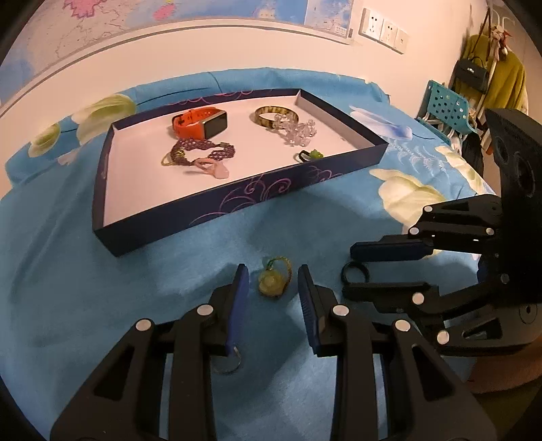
From the viewpoint of this photo, the spot at pixel (x=337, y=77) is forty-two centimetres away.
From the viewpoint of this photo, the spot at pixel (x=306, y=270) is eleven centimetres away.
From the viewpoint of this photo, the spot at pixel (x=236, y=151) is twenty-one centimetres away.
From the viewpoint of this photo, the spot at pixel (x=330, y=210) is seventeen centimetres away.
